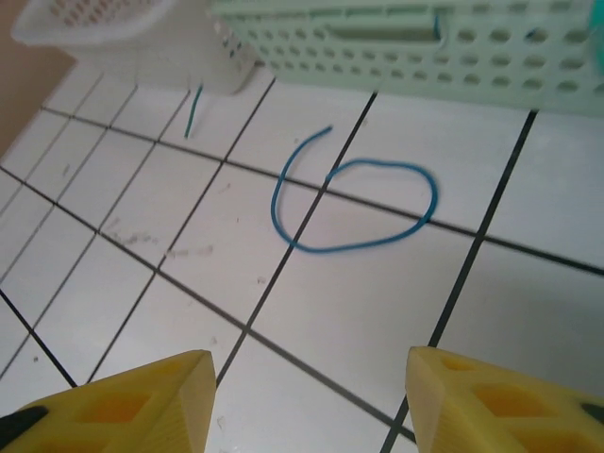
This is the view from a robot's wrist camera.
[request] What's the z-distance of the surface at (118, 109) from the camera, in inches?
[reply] 16.5
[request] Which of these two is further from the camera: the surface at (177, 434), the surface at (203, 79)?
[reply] surface at (203, 79)
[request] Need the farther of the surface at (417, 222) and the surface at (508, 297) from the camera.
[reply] surface at (417, 222)
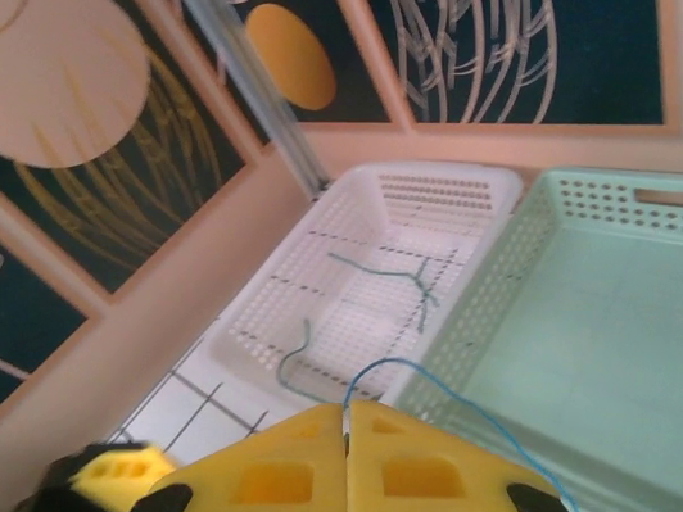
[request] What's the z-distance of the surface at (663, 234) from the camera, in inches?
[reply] 20.6
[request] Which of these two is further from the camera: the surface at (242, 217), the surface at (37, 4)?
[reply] surface at (242, 217)
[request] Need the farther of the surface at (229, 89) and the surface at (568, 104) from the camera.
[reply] surface at (229, 89)
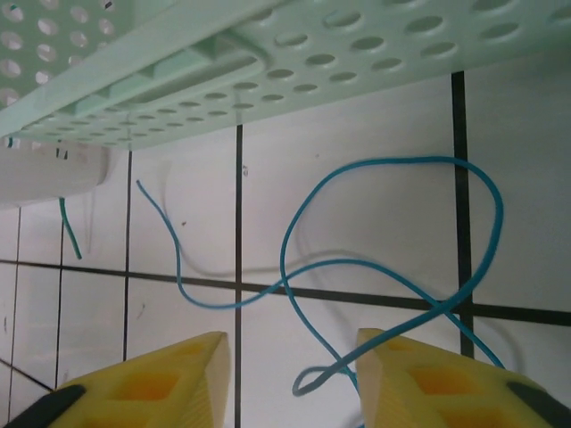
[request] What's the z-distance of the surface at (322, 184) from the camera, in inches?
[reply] 5.7
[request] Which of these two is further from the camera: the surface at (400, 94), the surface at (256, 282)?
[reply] surface at (256, 282)
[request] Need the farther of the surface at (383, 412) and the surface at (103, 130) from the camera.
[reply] surface at (103, 130)
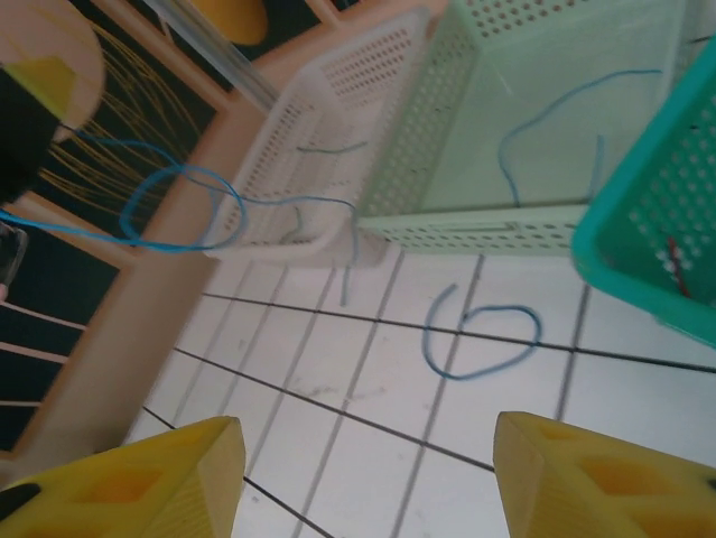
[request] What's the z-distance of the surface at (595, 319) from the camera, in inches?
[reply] 12.9
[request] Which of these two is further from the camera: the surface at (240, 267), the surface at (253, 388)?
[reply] surface at (240, 267)
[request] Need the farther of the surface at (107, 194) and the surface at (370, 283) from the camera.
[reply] surface at (107, 194)
